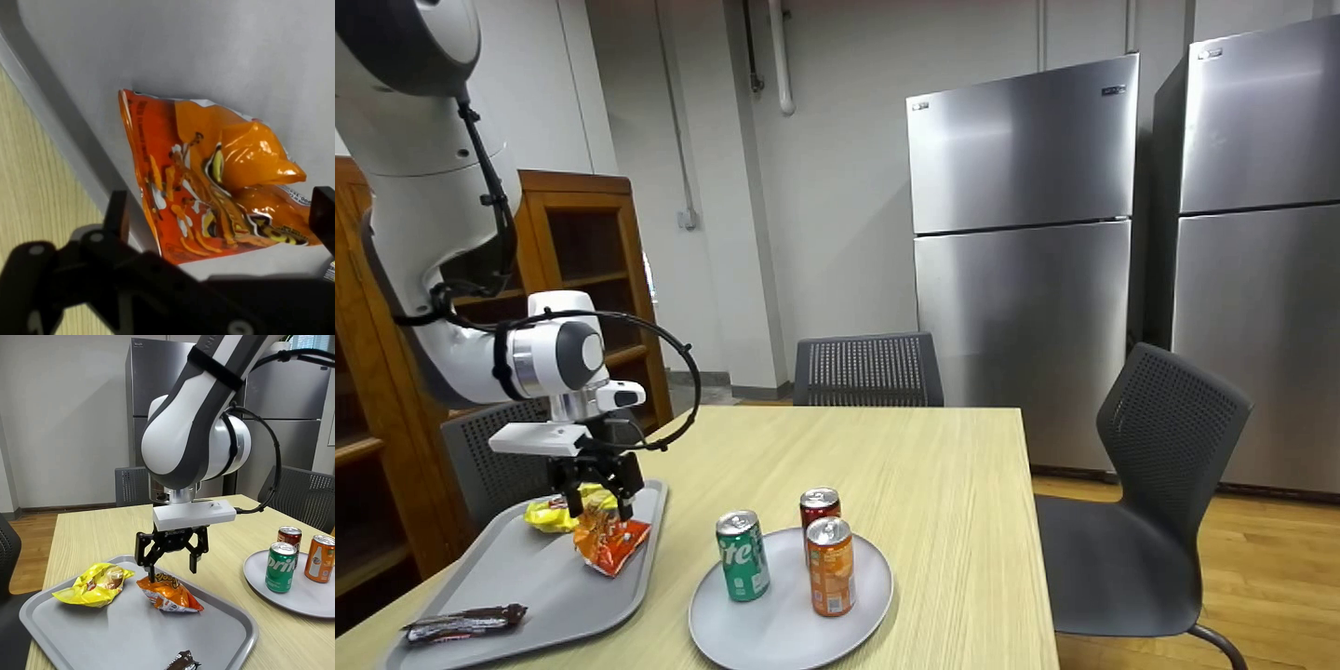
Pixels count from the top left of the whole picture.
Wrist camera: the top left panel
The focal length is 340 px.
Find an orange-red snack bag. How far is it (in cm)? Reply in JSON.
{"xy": [199, 186], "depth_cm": 17.4}
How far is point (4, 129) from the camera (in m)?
0.22
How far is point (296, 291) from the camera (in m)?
0.09
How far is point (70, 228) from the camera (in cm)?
24.3
